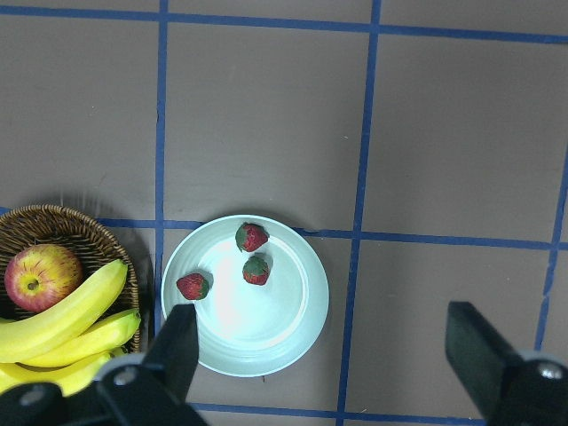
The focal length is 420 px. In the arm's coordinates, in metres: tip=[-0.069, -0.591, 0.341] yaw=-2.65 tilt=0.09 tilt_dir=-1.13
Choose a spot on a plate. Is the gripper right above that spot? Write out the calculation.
Plate: pixel (255, 328)
Spot straight below the gripper: (306, 209)
Offset right in the picture ≈ -0.064 m
Offset up in the picture ≈ -0.146 m
Picture right, in the arm's axes = (cos(yaw), sin(yaw)) = (cos(-2.65), sin(-2.65)) = (-0.882, -0.472)
Picture up, in the arm's axes = (-sin(yaw), cos(yaw)) = (0.472, -0.882)
Move = offset right * picture right + offset up * picture up = -0.064 * (-0.882, -0.472) + (-0.146) * (0.472, -0.882) = (-0.012, 0.159) m
New position = tip + move = (-0.069, -0.591) + (-0.012, 0.159) = (-0.081, -0.432) m
Distance to move = sqrt((-0.012)^2 + 0.159^2) = 0.159 m
Lined up (within 0.02 m)? 0.159 >= 0.02, so no
